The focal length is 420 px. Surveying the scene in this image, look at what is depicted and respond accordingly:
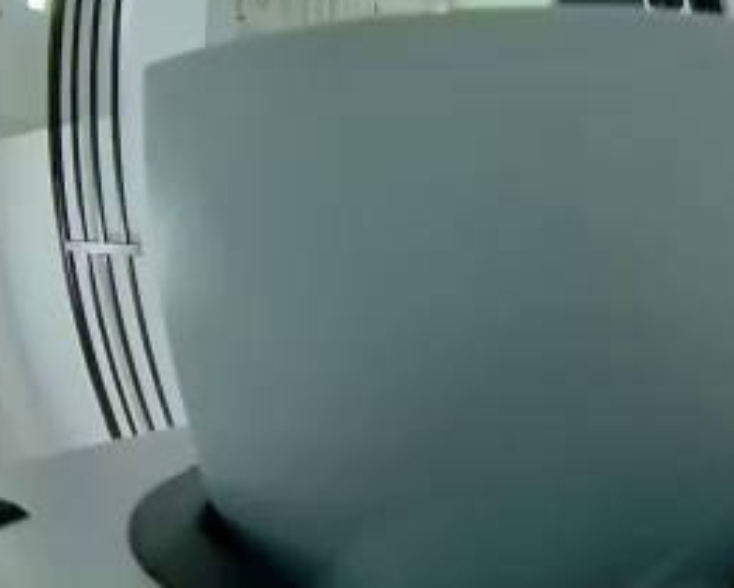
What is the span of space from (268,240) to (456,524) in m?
0.045

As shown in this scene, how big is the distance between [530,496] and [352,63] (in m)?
0.058

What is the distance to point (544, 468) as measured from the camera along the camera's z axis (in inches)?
2.01

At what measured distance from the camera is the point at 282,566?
7.2 cm

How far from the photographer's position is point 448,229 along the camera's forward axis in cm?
4.4

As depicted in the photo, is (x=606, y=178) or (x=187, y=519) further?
(x=187, y=519)

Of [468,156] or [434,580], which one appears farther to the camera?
[434,580]

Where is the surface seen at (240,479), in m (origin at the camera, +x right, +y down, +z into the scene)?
(-0.020, 0.028, 0.068)

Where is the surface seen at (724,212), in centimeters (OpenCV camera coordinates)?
(3.9, -0.7, 3.6)

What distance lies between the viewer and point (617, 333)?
0.141 ft

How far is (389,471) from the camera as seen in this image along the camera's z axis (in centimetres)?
5.7

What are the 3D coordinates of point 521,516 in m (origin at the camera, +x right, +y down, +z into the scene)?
(0.019, 0.031, 0.055)

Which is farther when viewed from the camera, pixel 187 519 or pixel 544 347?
pixel 187 519

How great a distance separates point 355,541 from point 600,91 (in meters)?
0.069

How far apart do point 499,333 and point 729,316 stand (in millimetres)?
28

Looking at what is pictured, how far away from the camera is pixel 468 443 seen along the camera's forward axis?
0.053 meters

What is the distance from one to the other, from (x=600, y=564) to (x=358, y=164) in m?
0.066

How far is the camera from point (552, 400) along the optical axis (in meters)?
0.048

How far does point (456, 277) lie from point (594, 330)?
1.7 centimetres

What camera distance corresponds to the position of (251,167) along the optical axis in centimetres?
5.0

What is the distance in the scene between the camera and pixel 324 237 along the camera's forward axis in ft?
0.161
